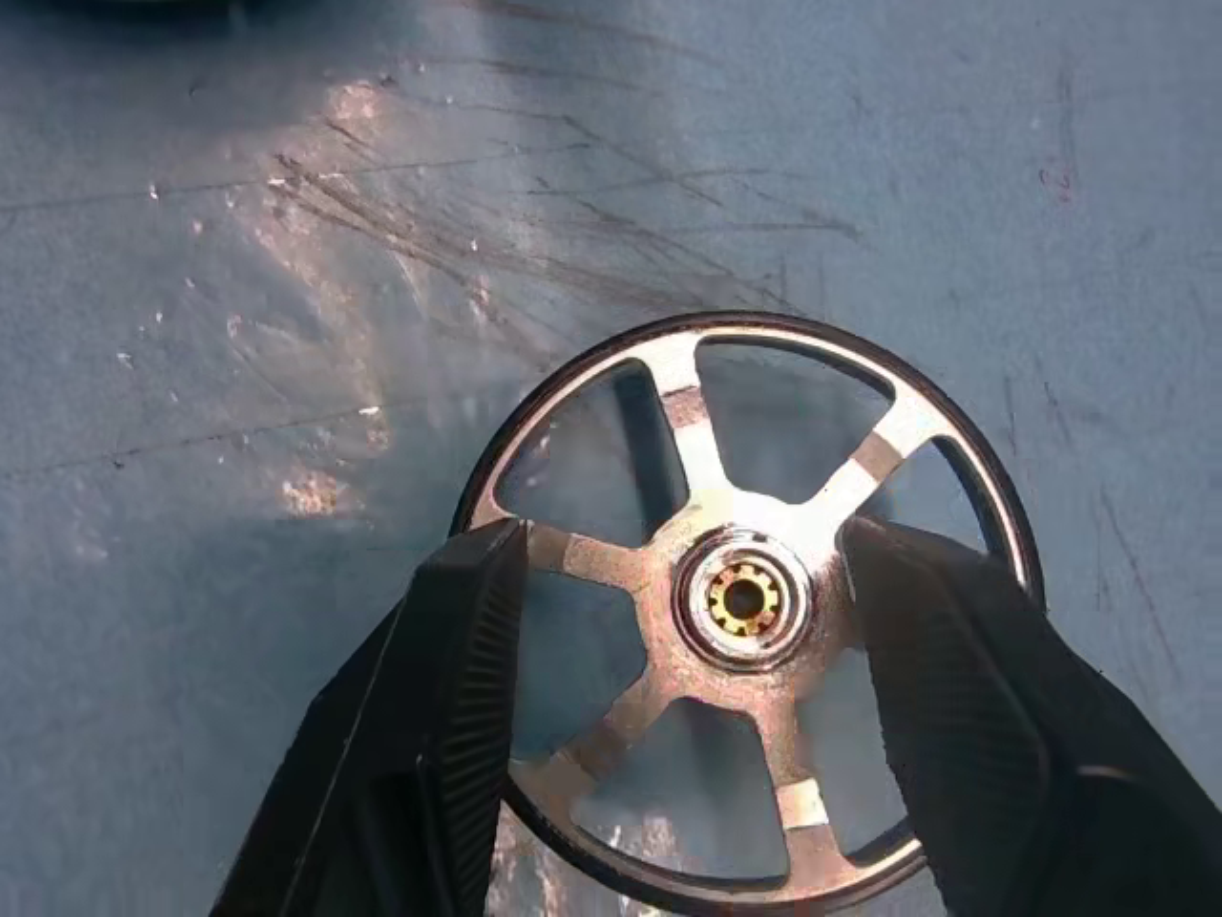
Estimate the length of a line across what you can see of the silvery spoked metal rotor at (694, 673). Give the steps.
Actual size: about 8.0 cm
Edges: (604, 880), (844, 333)
Size in the image = sqrt((844 - 604)^2 + (880 - 333)^2) = 597 px
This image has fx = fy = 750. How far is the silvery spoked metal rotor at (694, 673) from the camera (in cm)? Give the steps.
Distance = focal length * actual size / size in the image = 750 * 8.0 / 597 = 10.1 cm
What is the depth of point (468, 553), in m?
0.084
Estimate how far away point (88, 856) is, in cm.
10.5
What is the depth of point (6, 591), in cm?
10.6
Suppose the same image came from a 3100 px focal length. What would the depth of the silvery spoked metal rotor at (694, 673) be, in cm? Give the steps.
Distance = focal length * actual size / size in the image = 3100 * 8.0 / 597 = 41.5 cm
